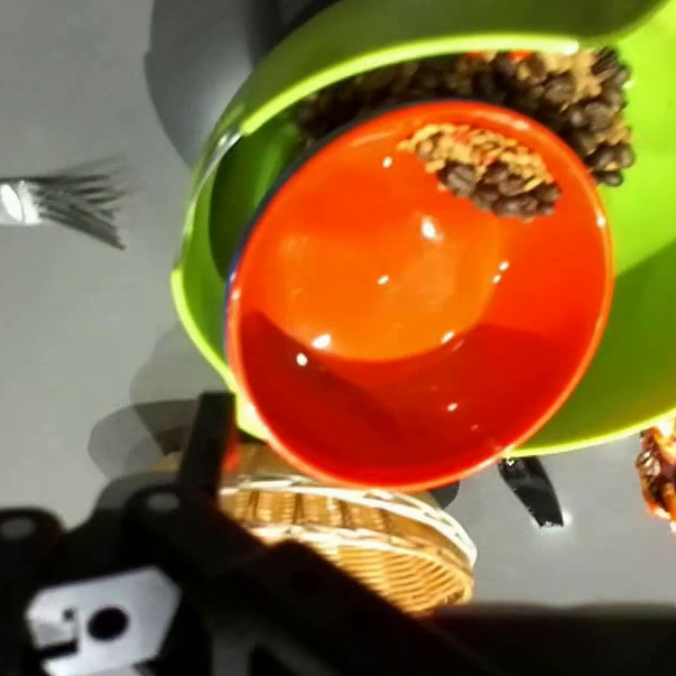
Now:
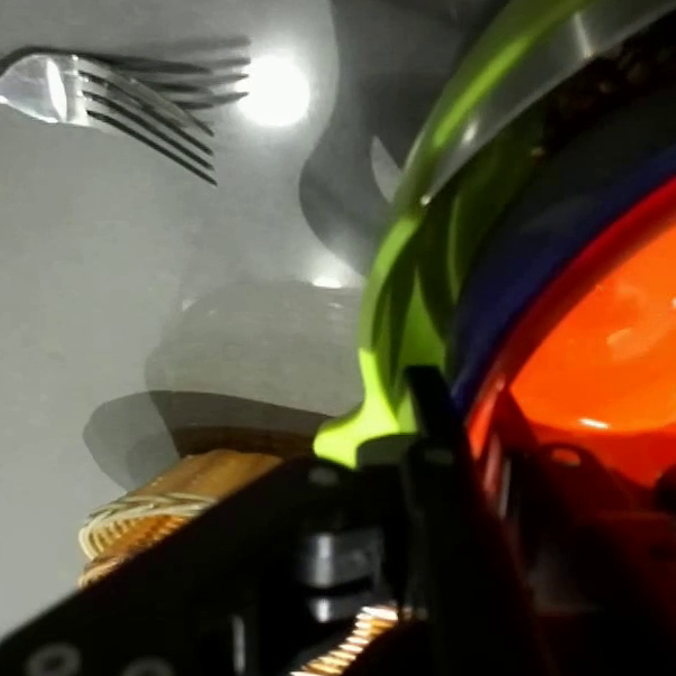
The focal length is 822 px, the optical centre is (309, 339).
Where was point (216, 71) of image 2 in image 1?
[113, 176]
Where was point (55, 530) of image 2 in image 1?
hidden
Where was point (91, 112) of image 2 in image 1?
[40, 214]
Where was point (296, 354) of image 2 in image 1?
hidden
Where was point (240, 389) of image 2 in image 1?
[192, 393]
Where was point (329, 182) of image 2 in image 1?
hidden
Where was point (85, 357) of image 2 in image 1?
[75, 387]
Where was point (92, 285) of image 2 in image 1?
[67, 332]
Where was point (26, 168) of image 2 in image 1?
[5, 257]
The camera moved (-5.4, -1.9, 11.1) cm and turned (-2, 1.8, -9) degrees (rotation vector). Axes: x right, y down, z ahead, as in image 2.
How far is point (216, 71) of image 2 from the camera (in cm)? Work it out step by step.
In image 1: (113, 176)
Lens distortion: small
Without the rotation = (113, 176) rotated by (2, -1.8, 9) degrees = (115, 113)
Disparity in x = 115 - 216 = -101 px
Pixels from centre = 115 - 309 = -194 px
Depth = (focal length * move right - pixels from centre * move ahead) / disparity = (822 * (-5.4) - (-194) * 11.1) / (-101) = (-4438.8 - (-2153.4)) / (-101) = -2285.4 / (-101) = 22.6 cm
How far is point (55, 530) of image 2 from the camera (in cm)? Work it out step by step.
In image 1: hidden, so can't triangulate
Estimated depth: about 53.9 cm
